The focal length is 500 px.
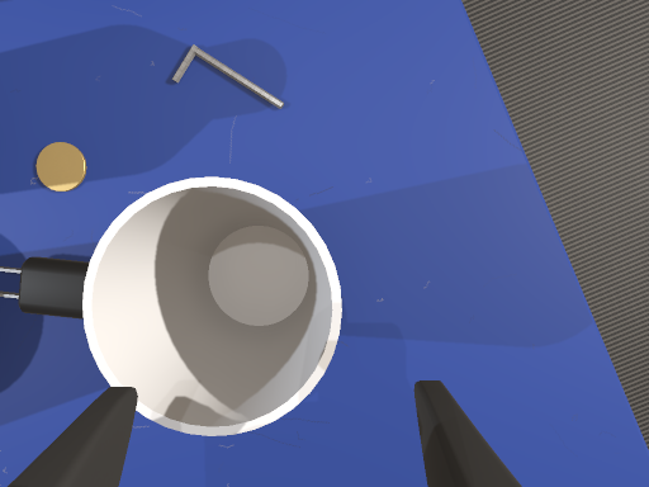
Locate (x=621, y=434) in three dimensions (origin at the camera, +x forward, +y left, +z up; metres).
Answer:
(0.257, -0.153, -0.099)

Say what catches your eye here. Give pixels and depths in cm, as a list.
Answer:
- plug (50, 287): 24.3 cm
- hex key (226, 71): 25.1 cm
- cup (212, 306): 24.8 cm
- coin (61, 166): 25.5 cm

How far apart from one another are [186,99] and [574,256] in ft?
2.707

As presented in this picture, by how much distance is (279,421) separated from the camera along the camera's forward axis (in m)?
0.260

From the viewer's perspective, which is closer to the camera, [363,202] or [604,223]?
[363,202]

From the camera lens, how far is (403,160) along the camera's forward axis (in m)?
0.254

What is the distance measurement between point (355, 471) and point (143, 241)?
0.167 meters

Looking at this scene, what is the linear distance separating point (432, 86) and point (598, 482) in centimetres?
22.1

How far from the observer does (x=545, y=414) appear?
0.845ft

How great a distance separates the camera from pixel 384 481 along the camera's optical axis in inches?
10.26

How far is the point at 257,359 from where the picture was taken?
0.209 meters

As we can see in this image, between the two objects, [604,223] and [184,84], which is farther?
[604,223]

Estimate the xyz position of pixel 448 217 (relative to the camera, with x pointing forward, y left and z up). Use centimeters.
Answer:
(25.5, -6.3, 1.3)

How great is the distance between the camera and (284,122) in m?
0.255

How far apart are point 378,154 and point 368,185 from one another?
0.055 ft

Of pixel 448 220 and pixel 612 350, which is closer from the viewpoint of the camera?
pixel 448 220

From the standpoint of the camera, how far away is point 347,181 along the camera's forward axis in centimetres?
25.5

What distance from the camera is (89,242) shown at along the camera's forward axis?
0.259m
